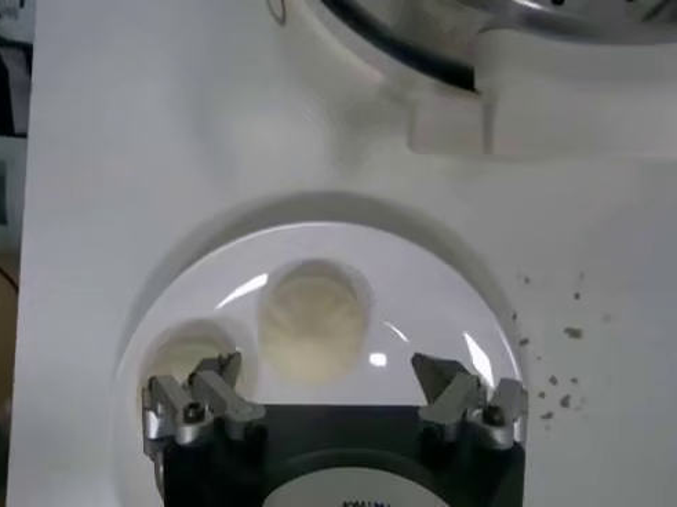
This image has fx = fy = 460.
**Question:** Please estimate how far the spot at (356, 199) lies from the spot at (156, 274). Answer in centimetres.
**Answer:** approximately 17 centimeters

**Question:** Distance from camera: which is greater, the spot at (473, 185) or the spot at (454, 84)?
**Answer:** the spot at (473, 185)

**Question:** What's the z-distance of the spot at (370, 448) from the camera? Answer in centimetres.
**Answer:** approximately 14 centimeters

**Question:** How far do you reckon the spot at (104, 113) is from the spot at (370, 448)? Answer in centimetres.
**Answer:** approximately 32 centimeters

**Question:** Range to the spot at (104, 113)? Answer in centimetres.
**Answer:** approximately 34 centimeters

